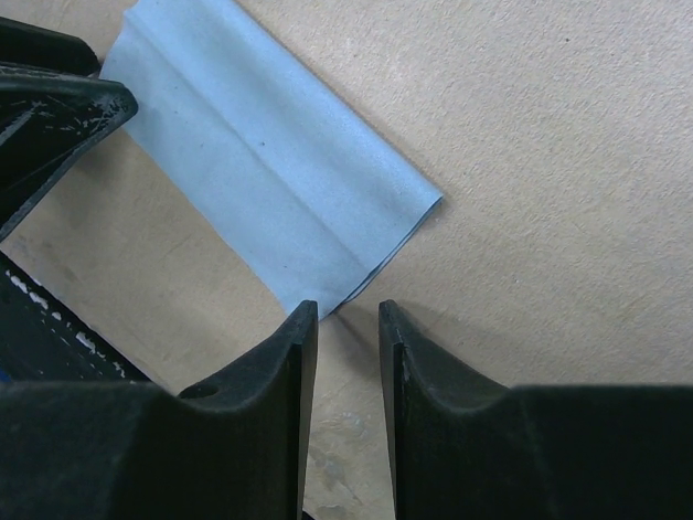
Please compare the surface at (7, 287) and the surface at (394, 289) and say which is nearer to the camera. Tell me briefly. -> The surface at (394, 289) is in front.
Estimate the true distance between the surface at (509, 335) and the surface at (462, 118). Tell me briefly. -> Close to 6.9 cm.
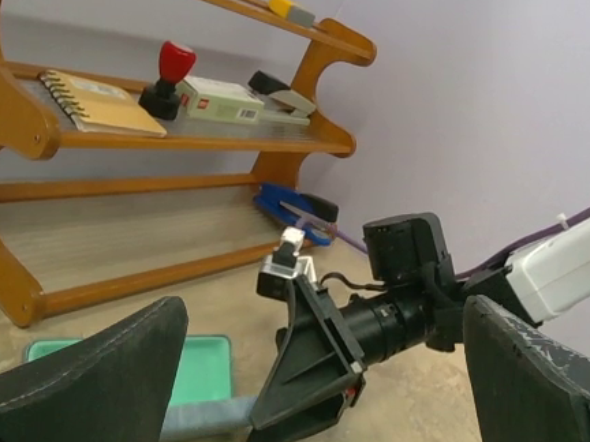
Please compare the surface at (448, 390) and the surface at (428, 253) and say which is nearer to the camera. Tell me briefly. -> The surface at (428, 253) is in front.
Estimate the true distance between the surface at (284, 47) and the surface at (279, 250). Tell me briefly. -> Close to 45.4 cm.
